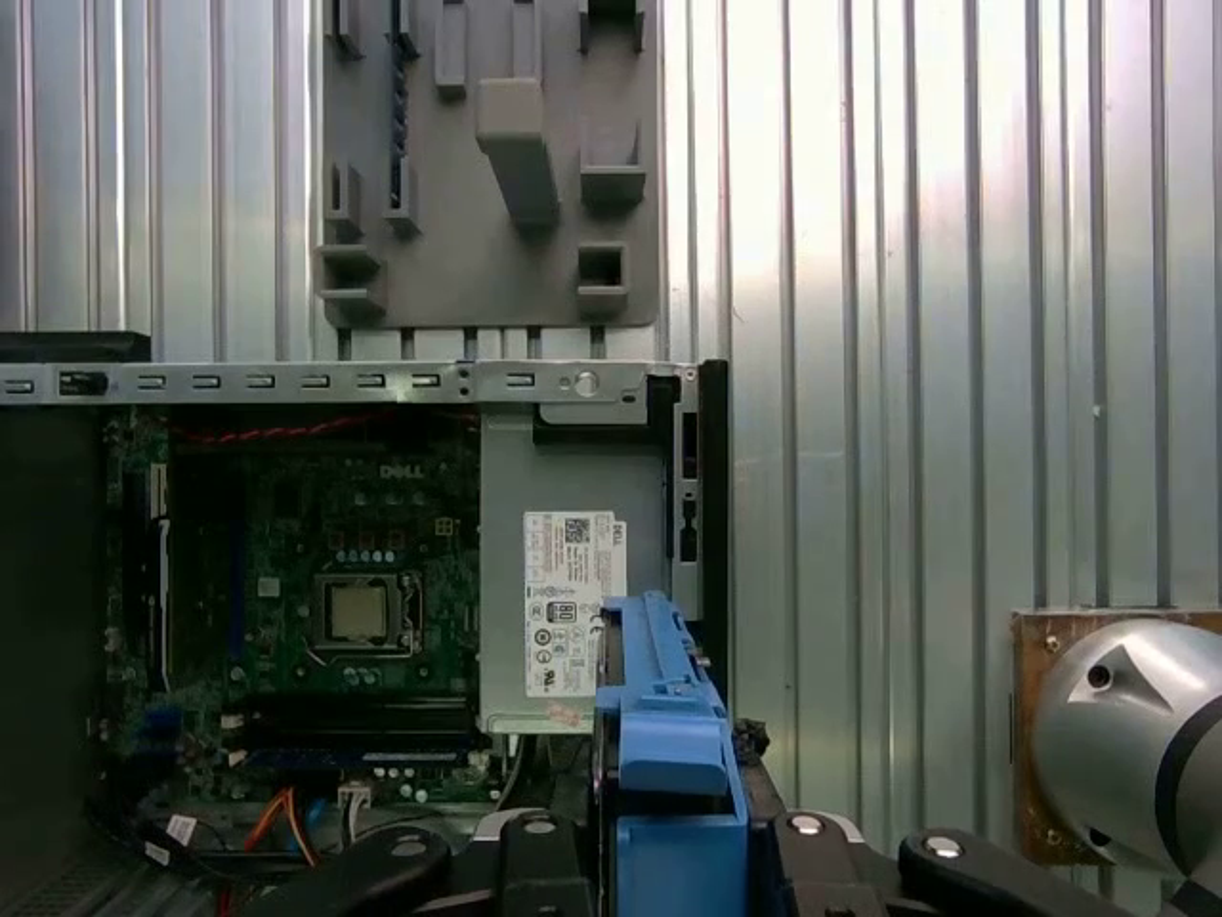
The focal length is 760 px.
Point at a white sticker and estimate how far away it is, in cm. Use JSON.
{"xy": [575, 549], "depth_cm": 31.4}
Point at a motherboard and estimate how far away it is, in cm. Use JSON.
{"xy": [294, 553], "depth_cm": 45.3}
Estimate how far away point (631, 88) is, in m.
0.466
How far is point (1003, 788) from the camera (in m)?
0.472
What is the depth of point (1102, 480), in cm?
47.2
